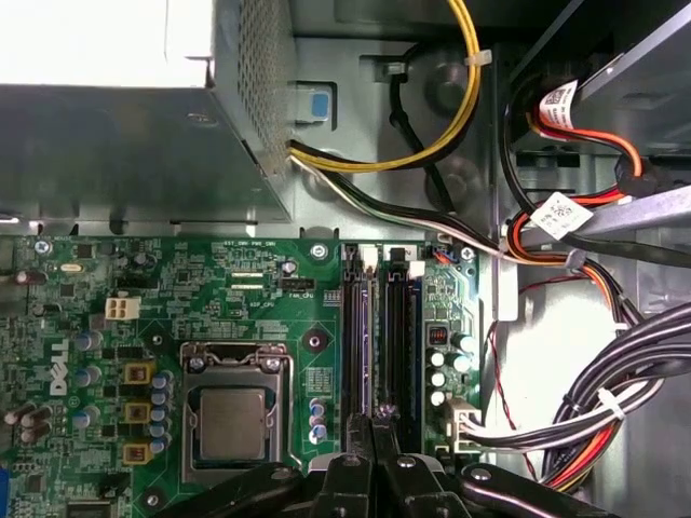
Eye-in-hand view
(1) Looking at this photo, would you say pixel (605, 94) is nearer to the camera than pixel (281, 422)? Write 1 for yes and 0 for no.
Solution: 1
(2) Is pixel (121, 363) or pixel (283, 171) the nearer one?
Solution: I'd say pixel (283, 171).
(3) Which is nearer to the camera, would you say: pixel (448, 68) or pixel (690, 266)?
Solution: Pixel (690, 266) is nearer.
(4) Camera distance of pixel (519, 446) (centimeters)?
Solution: The depth is 16.6 cm.
